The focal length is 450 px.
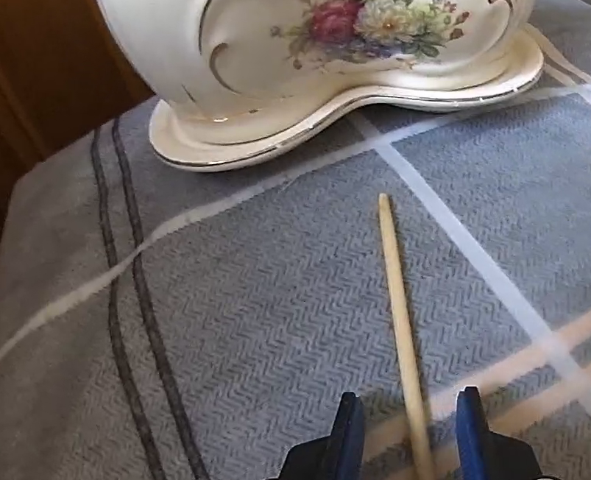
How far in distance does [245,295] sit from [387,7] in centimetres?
11.2

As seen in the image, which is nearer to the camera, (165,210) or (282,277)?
(282,277)

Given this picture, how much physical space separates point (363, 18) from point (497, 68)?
6.5 cm

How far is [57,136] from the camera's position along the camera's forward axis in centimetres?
43.4

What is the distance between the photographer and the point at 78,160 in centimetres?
24.4

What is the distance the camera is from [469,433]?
0.286ft

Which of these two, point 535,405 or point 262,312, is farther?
point 262,312

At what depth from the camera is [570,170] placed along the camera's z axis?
162 millimetres

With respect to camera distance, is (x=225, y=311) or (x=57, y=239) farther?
(x=57, y=239)

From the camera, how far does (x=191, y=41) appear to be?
0.137m

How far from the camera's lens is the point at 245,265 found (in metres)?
0.169

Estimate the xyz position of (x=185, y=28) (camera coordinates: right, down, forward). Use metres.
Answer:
(-0.038, -0.067, 0.132)

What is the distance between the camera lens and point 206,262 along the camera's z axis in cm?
17.4

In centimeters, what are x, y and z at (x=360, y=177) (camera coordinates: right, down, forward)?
(2.6, -2.6, 18.3)

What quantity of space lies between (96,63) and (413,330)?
0.420 meters

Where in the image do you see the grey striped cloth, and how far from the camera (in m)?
(236, 280), 0.165 m

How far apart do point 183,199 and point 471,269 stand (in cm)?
12.5

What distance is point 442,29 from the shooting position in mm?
146
